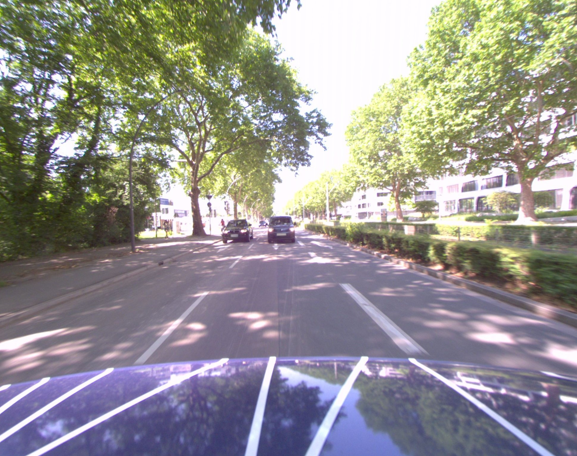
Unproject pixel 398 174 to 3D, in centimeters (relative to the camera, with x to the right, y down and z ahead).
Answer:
(1830, -904, 4663)

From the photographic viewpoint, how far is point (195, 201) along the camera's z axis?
25367mm

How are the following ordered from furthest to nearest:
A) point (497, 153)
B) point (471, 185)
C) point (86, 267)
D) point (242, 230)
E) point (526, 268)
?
point (471, 185)
point (497, 153)
point (242, 230)
point (86, 267)
point (526, 268)

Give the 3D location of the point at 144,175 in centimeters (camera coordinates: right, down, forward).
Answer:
(-1121, -410, 2035)

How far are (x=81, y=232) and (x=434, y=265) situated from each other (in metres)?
17.3

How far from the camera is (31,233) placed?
11266 millimetres

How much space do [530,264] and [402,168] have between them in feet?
139

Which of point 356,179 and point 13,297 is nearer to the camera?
point 13,297

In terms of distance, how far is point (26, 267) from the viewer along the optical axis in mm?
9957

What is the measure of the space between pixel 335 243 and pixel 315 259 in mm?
6428

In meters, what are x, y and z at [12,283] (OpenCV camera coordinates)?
(-7.70, 1.54, 7.16)

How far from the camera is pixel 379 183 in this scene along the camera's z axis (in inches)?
2143

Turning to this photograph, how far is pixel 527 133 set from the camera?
26554 mm

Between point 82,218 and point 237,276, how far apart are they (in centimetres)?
1371

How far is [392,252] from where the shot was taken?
36.1 ft

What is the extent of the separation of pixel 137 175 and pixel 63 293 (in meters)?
15.6

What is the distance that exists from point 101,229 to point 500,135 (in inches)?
1435

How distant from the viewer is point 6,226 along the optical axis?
35.9 ft

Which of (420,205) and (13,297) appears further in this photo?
(420,205)

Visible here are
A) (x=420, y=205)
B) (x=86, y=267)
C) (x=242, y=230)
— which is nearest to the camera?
(x=86, y=267)

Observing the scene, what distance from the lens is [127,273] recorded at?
28.4 feet

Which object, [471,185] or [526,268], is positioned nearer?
[526,268]

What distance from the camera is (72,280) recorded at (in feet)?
24.8
